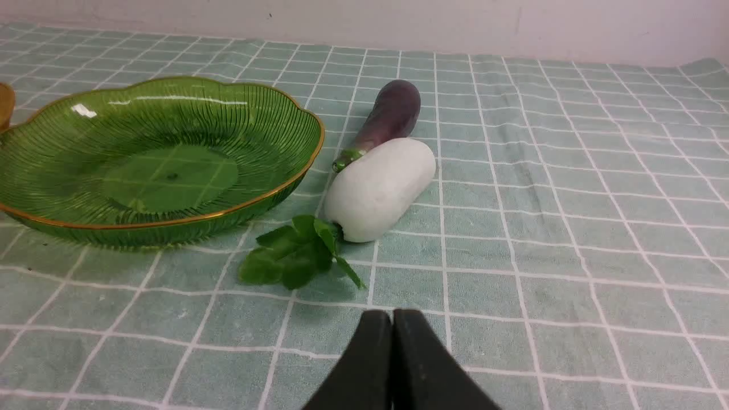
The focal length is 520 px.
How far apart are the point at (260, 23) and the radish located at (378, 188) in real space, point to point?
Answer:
I'd say 49.9 cm.
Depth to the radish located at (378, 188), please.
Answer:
That's 35.1 cm.
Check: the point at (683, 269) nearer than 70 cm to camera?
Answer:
Yes
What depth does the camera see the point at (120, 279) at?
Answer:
Depth: 33.1 cm.
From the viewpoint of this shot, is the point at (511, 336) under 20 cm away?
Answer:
No
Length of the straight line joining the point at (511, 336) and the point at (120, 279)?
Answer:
Looks like 24.6 cm.
